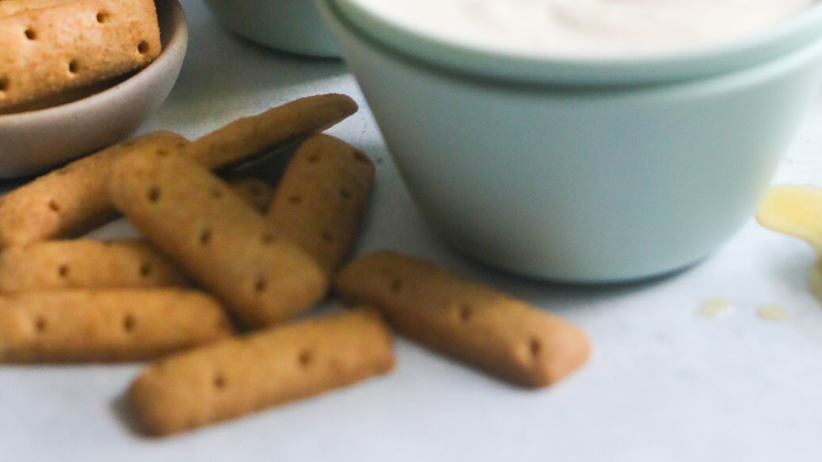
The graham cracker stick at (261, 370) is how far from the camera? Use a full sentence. The depth of the graham cracker stick at (261, 370) is 52 cm.
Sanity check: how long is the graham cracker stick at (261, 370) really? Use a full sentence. Tip to tip, the graham cracker stick at (261, 370) measures about 5 cm.
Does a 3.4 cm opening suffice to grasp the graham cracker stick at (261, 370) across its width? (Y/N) Y
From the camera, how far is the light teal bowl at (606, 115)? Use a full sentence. The camera's distance to the light teal bowl at (606, 115) comes out to 52 cm.
